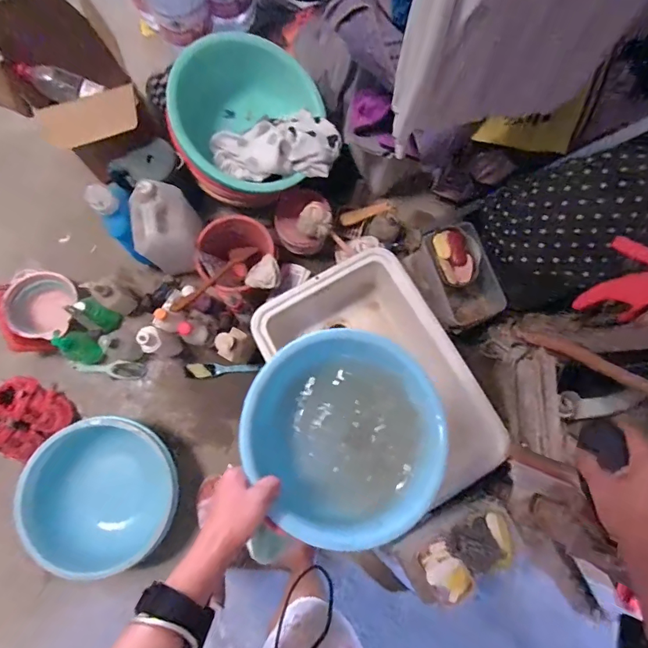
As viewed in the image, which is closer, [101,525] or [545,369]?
[545,369]

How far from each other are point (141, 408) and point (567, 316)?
115.3 centimetres

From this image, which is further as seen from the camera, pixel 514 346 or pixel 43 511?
pixel 43 511

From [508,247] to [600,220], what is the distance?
17.3cm

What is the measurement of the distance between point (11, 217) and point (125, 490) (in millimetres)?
940

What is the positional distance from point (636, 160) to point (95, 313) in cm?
133.2

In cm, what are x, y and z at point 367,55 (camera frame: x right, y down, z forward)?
(8.9, -55.2, 84.8)

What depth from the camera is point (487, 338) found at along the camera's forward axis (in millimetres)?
1059

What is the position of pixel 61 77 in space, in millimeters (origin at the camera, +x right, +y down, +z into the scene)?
(-673, -632, 1056)

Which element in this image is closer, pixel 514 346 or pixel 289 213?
pixel 514 346

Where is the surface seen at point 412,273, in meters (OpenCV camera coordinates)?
(0.249, -0.141, 1.159)

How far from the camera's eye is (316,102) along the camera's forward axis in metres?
1.048

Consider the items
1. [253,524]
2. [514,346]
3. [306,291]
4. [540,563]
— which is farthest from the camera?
[540,563]

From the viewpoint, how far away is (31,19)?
3.317 ft

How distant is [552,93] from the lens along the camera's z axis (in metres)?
0.861

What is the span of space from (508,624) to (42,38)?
1.984 meters

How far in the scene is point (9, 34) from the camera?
3.192ft

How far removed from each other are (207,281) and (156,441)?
1.452 ft

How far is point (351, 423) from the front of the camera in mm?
558

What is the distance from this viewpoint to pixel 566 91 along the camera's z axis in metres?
0.847

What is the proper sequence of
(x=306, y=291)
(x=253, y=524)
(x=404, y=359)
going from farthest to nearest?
(x=306, y=291) → (x=404, y=359) → (x=253, y=524)

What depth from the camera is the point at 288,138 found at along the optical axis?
964mm

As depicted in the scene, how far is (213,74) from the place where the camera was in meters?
1.010
